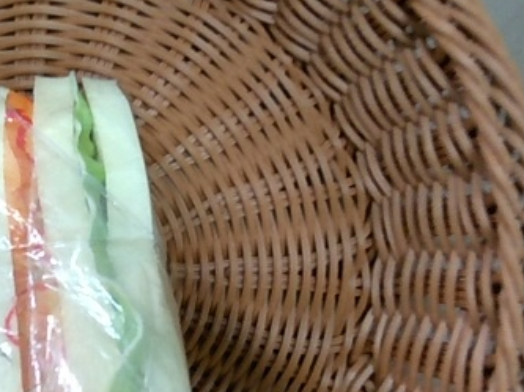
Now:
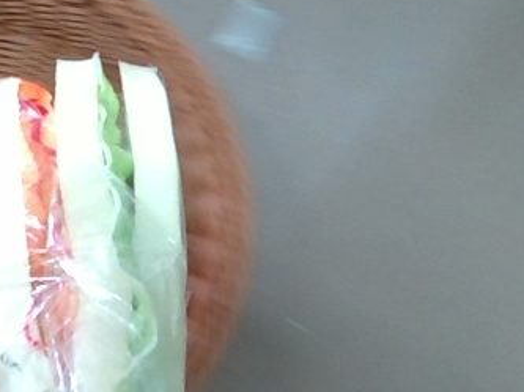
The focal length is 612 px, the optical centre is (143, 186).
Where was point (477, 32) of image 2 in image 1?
out of view
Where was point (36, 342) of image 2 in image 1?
moved
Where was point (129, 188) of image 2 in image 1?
moved
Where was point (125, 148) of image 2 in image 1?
moved
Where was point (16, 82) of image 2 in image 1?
moved
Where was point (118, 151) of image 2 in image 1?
moved
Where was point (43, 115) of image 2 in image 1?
moved
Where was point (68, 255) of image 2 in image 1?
moved
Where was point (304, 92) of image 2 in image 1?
out of view
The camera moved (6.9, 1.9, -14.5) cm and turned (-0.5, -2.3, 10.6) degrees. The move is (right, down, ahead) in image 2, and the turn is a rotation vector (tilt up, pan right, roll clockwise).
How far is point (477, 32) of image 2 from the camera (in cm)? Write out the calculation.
Same point in image 1: out of view, so can't triangulate
Estimated depth ≈ 34.5 cm
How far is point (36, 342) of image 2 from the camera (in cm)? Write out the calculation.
Same point in image 1: it moved, so can't triangulate
Estimated depth ≈ 11.3 cm
